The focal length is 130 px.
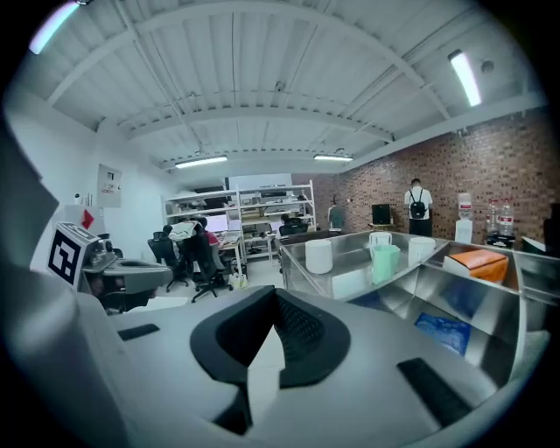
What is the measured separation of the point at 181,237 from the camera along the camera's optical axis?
1287 mm

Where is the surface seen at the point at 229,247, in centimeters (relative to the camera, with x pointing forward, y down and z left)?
(207.1, 39.7, 75.0)

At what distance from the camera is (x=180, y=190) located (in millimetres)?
3683

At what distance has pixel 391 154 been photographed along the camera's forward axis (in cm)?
240.0

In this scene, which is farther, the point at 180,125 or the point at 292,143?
the point at 292,143

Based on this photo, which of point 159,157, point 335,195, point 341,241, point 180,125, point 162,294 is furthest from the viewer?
point 335,195

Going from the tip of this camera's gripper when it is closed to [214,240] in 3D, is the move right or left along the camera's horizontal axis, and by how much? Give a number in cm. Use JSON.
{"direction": "left", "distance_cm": 92.0}

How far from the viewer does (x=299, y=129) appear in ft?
7.808

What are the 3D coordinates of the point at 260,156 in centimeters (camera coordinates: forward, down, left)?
(319.4, -172.8, 39.8)

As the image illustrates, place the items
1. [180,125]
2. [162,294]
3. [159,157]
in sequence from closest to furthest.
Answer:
[180,125]
[162,294]
[159,157]

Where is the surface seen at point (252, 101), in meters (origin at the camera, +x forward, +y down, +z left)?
(1.521, -1.776, 0.341)

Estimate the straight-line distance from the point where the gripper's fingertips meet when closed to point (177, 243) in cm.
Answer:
196.2

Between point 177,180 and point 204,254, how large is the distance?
2.970 meters

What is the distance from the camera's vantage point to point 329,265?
1.261 ft

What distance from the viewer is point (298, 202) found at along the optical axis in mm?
3291

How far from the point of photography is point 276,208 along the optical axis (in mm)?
3454

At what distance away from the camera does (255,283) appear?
222.0cm

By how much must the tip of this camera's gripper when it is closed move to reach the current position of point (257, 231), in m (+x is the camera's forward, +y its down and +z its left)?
(3.351, 0.173, 0.470)

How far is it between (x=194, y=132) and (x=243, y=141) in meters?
1.051

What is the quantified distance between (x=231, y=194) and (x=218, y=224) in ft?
3.023

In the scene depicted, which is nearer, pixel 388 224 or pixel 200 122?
pixel 200 122

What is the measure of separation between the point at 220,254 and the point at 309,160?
3.647 metres

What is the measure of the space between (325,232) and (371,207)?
3.536m

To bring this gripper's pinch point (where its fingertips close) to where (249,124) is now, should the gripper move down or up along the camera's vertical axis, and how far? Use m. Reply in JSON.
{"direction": "up", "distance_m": 1.857}

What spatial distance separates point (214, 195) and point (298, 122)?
8.284 feet

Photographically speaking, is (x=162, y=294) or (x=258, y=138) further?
(x=258, y=138)

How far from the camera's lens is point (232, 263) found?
2.660m
